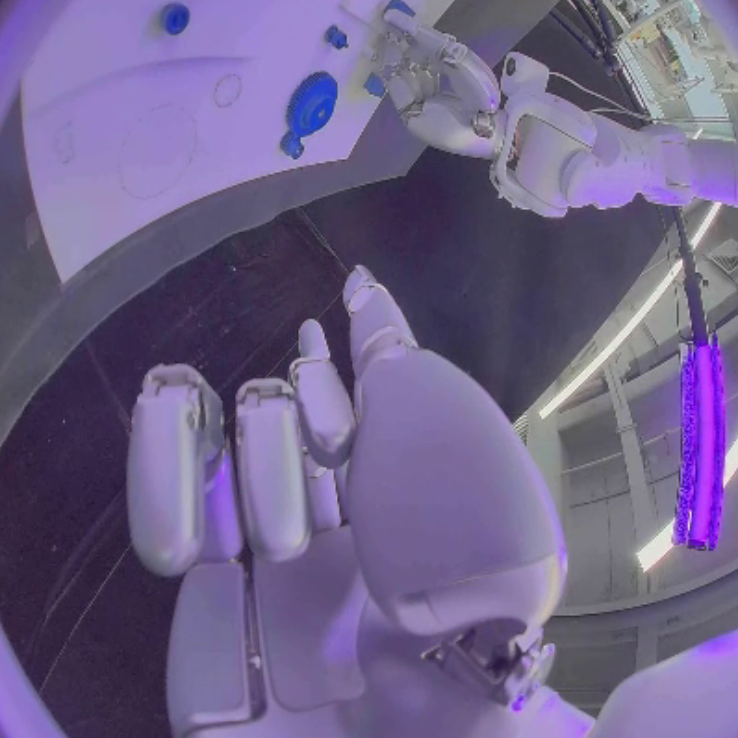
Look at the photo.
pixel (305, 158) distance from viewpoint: 27.8 cm.
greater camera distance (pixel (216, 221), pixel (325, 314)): Pixel (325, 314).
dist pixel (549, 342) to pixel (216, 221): 132.4 cm.
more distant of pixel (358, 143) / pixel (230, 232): Pixel (358, 143).
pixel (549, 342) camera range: 102.8 cm.
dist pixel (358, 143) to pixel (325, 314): 59.2 cm.
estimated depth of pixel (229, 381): 68.7 cm.
